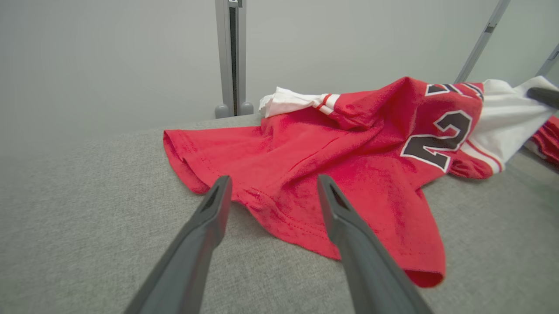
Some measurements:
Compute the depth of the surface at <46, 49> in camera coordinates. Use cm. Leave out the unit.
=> 37.8
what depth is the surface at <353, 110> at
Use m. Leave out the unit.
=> 0.203
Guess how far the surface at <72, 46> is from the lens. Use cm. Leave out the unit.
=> 39.3
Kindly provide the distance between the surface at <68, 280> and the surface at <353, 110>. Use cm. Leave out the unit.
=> 24.3
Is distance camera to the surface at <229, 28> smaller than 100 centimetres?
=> Yes
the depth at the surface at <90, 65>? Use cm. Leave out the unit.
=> 42.4
